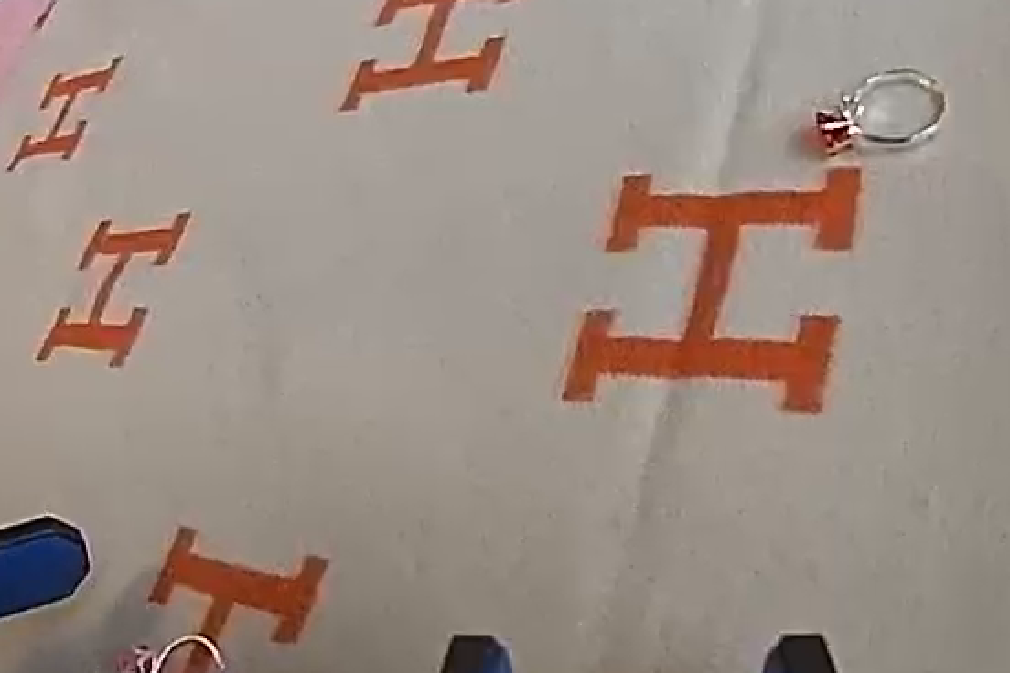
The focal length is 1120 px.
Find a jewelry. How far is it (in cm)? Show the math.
Pixel: (908, 119)
Opposite edges: (815, 116), (946, 104)
Size in pixels = sqrt((946 - 815)**2 + (116 - 104)**2) = 132 px
Real size ~ 2.3 cm
Distance from the camera = focal length * real size / size in pixels = 1120 * 2.3 / 132 = 19.5 cm
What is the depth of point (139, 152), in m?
0.300
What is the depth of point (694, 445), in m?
0.169
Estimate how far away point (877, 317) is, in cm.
16.5
